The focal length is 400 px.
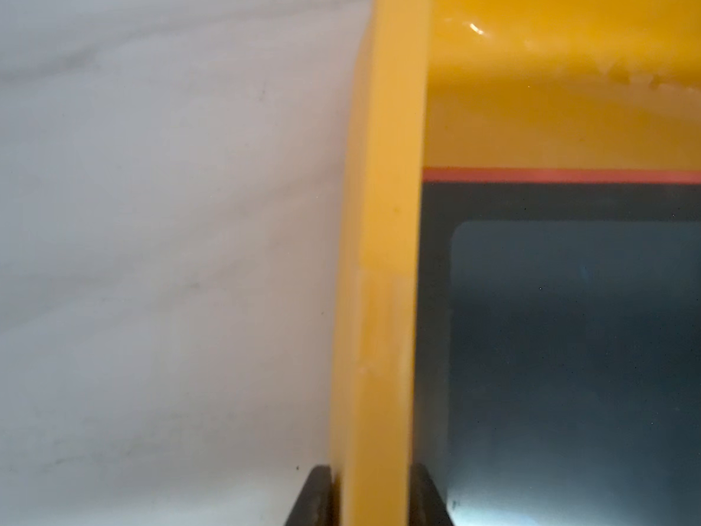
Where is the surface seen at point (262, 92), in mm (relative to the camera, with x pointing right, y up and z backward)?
(-26, 47, -120)

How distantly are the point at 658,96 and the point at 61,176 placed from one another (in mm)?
203

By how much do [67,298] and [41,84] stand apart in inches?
1.99

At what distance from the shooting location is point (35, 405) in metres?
0.101

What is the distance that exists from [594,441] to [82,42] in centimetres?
16.9

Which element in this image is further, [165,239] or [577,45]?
[577,45]

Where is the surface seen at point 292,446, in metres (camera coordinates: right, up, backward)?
(-0.017, -0.050, -0.118)

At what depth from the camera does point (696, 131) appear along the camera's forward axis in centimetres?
15.4

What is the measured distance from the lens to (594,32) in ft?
0.448

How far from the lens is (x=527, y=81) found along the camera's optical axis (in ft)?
0.457

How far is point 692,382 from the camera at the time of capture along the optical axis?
0.338 ft

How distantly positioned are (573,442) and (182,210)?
123 mm

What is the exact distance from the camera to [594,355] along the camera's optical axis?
0.107 metres

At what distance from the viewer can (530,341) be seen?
4.34 inches

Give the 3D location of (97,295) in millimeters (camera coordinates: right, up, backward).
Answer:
(-65, -8, -106)

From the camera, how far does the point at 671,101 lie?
151 millimetres

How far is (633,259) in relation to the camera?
104 millimetres

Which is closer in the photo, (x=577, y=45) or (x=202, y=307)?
(x=202, y=307)

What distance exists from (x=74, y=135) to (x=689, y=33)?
7.98 inches
